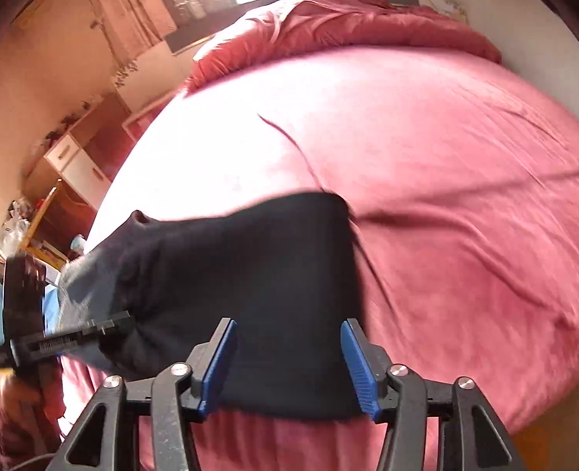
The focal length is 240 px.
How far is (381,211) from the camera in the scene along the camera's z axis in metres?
0.230

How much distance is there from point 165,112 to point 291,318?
3.587 ft

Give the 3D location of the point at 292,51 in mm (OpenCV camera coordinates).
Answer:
(16, -820, 837)

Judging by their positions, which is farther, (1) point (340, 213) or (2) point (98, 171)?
(2) point (98, 171)

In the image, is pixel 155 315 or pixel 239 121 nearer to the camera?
pixel 155 315

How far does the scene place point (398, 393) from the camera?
5.9cm

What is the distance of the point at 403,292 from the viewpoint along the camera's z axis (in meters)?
0.175

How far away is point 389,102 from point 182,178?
16.84 inches

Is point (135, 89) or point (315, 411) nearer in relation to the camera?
point (315, 411)

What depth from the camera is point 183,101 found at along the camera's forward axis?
0.871 meters

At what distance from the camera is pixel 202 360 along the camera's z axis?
7.5cm

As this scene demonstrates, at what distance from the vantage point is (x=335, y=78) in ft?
1.779

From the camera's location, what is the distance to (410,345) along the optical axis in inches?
5.91

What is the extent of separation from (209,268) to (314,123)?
1.037ft

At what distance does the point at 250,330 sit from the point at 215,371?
0.345ft

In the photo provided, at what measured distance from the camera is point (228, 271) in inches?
8.05

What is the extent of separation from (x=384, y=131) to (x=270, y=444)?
426 millimetres

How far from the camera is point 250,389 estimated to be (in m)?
0.154

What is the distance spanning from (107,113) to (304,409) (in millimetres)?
2437

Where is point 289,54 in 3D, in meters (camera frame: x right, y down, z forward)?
(0.004, -0.810, 0.844)

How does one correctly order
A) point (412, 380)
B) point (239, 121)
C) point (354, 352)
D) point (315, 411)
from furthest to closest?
point (239, 121) → point (315, 411) → point (354, 352) → point (412, 380)

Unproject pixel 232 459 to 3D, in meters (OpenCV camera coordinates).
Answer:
(-0.049, 0.189, 0.133)

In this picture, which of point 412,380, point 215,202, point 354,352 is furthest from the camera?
point 215,202
